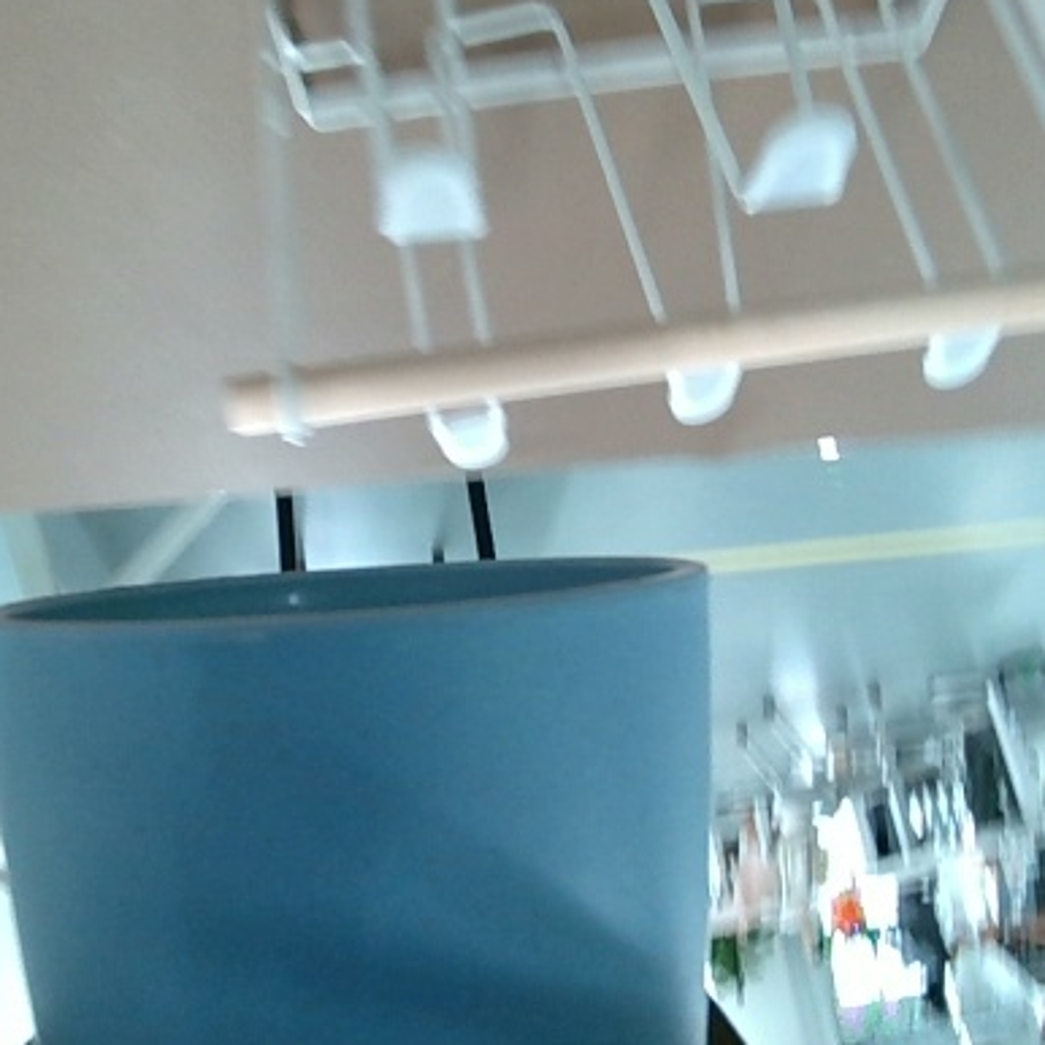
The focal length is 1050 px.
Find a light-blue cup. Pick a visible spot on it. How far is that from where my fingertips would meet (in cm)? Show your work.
Where the fingertips would meet: pixel (408, 979), depth ≈ 16.4 cm
Light-blue cup: pixel (345, 870), depth ≈ 8.2 cm
Forward = object depth - fingertip depth = 8.2 - 16.4 = -8.2 cm
Right of the fingertips ≈ 0.0 cm
Down from the fingertips ≈ -4.0 cm
Total distance = sqrt(forward^2 + right^2 + down^2) = sqrt((-8.2)^2 + 0.0^2 + (-4.0)^2) = 9.1 cm
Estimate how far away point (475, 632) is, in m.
0.081
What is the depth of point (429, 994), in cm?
8.5
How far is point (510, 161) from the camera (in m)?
0.416
